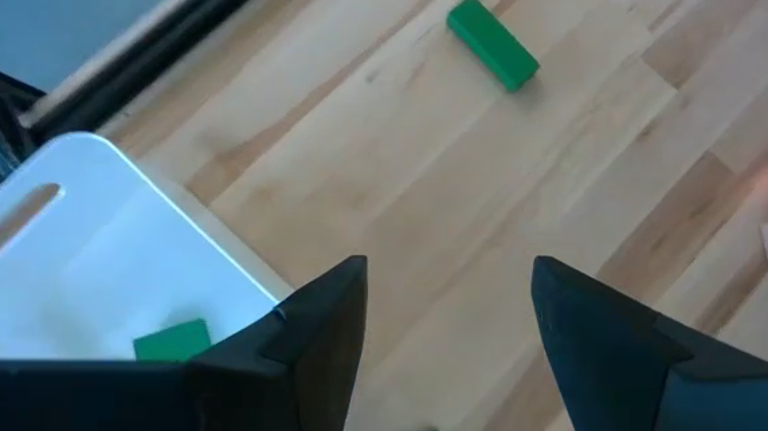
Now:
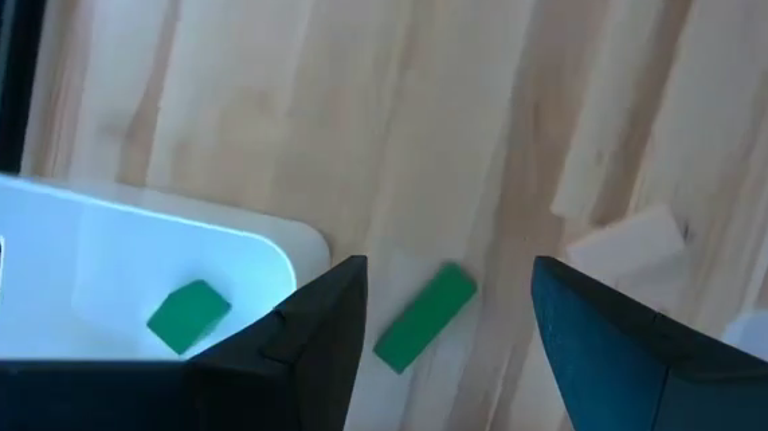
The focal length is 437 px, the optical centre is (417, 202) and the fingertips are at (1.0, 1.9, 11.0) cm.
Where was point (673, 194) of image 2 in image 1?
out of view
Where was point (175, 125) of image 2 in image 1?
[269, 173]
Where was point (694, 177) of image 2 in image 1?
out of view
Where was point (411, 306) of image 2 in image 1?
out of view
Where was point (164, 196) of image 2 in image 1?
[220, 225]
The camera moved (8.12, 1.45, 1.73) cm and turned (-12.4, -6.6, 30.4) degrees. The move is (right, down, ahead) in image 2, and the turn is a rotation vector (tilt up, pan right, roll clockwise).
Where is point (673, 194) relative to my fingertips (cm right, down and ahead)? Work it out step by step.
In image 1: out of view, so can't triangulate
Depth by eye: about 26.2 cm
Right of the camera: about 15.5 cm
Down from the camera: about -0.5 cm
Offset = (right, down, depth) - fingertips = (15.5, -0.5, 26.2) - (1.0, 1.9, 11.0) = (14.5, -2.4, 15.2) cm
If I closed now, would that point be between the fingertips? no
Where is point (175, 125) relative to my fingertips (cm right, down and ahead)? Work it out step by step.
In image 1: (269, 173)
Lens distortion: small
With the camera's turn undone = (269, 173) rotated by (12.4, 6.6, -30.4) degrees = (300, 149)
Disparity in x = 300 - 175 = 125 px
Pixels from centre = 300 - 417 = -117 px
Depth = (focal length * move right - pixels from centre * move ahead) / disparity = (437 * 8.12 - (-117) * 1.73) / 125 = (3548.44 - (-202.41)) / 125 = 3750.85 / 125 = 30.0 cm
Right of the camera: about -16.8 cm
Down from the camera: about -5.4 cm
Offset = (right, down, depth) - fingertips = (-16.8, -5.4, 30.0) - (1.0, 1.9, 11.0) = (-17.8, -7.3, 19.0) cm
If I closed now, would that point be between the fingertips? no
